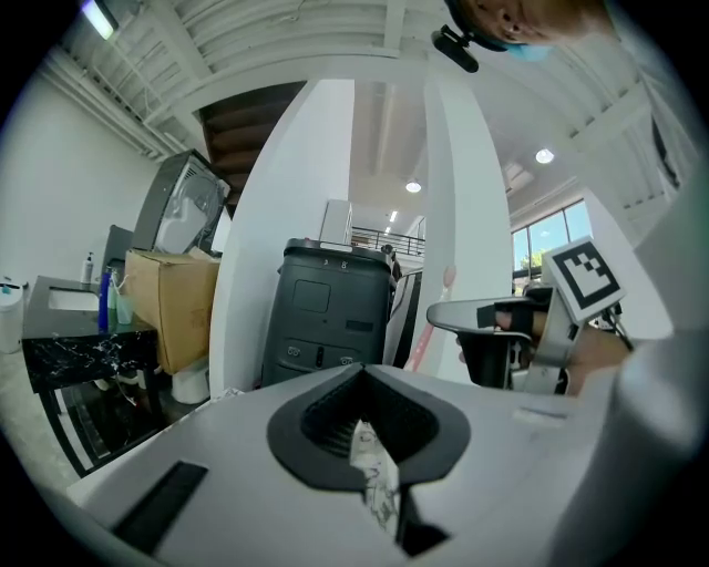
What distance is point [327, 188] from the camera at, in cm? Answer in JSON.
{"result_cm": 169.9}

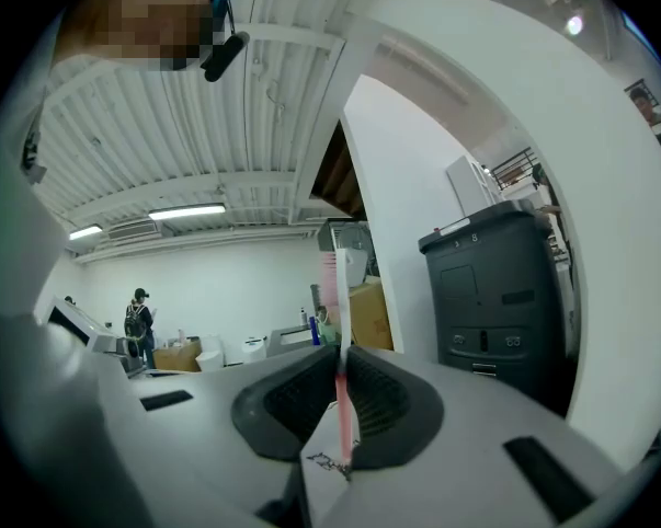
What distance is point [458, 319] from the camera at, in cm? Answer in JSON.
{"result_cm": 56.5}

